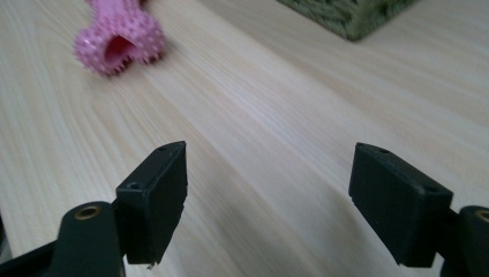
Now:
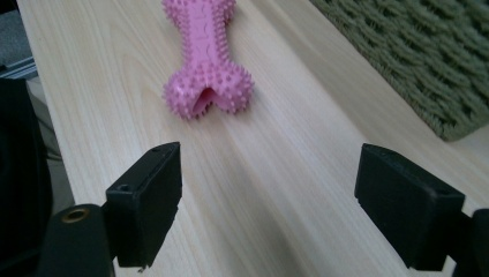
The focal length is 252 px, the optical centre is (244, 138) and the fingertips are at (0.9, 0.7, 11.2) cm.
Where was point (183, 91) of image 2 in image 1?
[89, 40]
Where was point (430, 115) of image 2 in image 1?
[333, 22]
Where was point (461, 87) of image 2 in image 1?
out of view
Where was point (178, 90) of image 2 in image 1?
[84, 41]
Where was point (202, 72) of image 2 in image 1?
[108, 22]
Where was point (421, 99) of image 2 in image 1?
[320, 9]
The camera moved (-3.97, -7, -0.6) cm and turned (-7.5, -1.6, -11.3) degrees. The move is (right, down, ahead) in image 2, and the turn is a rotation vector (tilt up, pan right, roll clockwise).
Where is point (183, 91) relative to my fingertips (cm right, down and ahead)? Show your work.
In image 1: (89, 40)
Lens distortion: small
Corrected for the turn = (89, 40) rotated by (7.5, 1.6, 11.3) degrees = (115, -28)
Disparity in y = -28 - 91 = -119 px
Pixels from centre = -28 - 138 = -166 px
Depth = (focal length * move down - pixels from centre * move ahead) / disparity = (252 * (-7) - (-166) * (-0.6)) / (-119) = (-1764 - 99.6) / (-119) = -1863.6 / (-119) = 15.7 cm
Right of the camera = (x - centre x) * depth / focal length = (183 - 244) * 15.7 / 252 = -3.8 cm
Down from the camera = (y - centre y) * depth / focal length = (91 - 138) * 15.7 / 252 = -2.9 cm
From the fingertips = (right, down, depth) - fingertips = (-3.8, -2.9, 15.7) - (0.9, 0.7, 11.2) = (-4.7, -3.6, 4.5) cm
Is that point where the fingertips would close? no
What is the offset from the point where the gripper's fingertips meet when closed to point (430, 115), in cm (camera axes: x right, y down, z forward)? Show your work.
In image 1: (333, 22)
Lens distortion: small
Corrected for the turn = (333, 22) rotated by (7.5, 1.6, 11.3) degrees = (374, 0)
Disparity in y = 0 - 115 = -115 px
Pixels from centre = 0 - 138 = -138 px
Depth = (focal length * move down - pixels from centre * move ahead) / disparity = (252 * (-7) - (-138) * (-0.6)) / (-115) = (-1764 - 82.8) / (-115) = -1846.8 / (-115) = 16.1 cm
Right of the camera: about 12.1 cm
Down from the camera: about -1.4 cm
From the fingertips = (right, down, depth) - fingertips = (12.1, -1.4, 16.1) - (0.9, 0.7, 11.2) = (11.2, -2.1, 4.9) cm
Is that point where the fingertips would close? no
